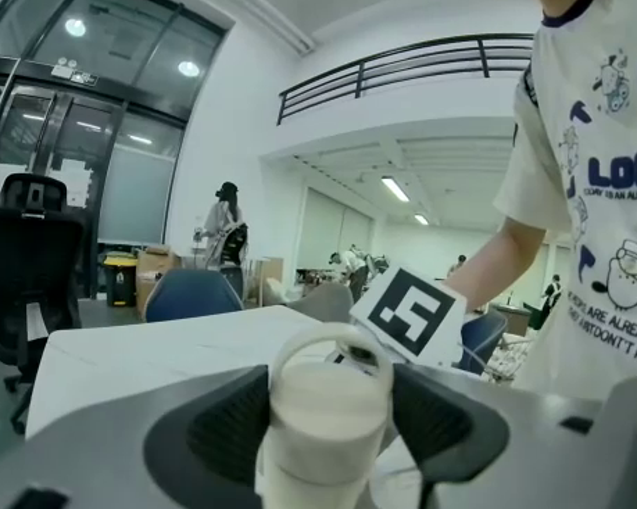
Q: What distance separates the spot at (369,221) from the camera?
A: 562.3 cm
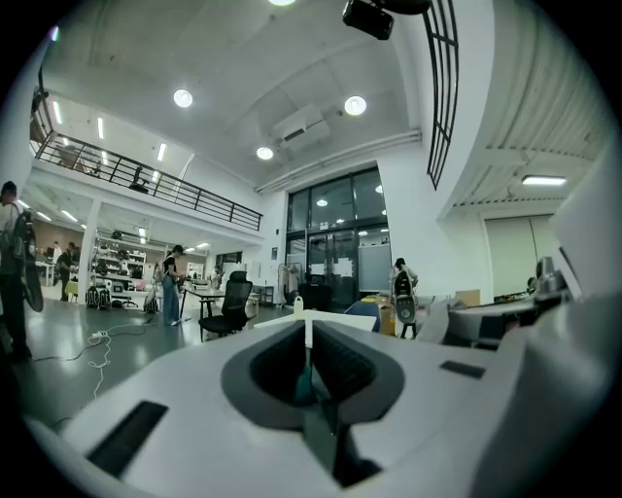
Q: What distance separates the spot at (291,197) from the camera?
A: 569.7 cm
